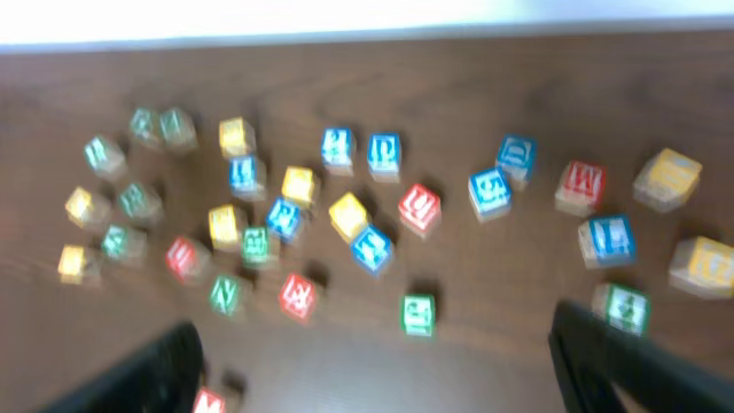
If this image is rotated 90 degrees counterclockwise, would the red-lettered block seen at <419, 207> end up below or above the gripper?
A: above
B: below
A
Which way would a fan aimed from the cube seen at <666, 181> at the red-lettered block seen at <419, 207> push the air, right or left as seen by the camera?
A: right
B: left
B
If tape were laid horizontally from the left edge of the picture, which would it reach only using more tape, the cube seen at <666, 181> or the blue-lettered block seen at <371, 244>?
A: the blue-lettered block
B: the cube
B
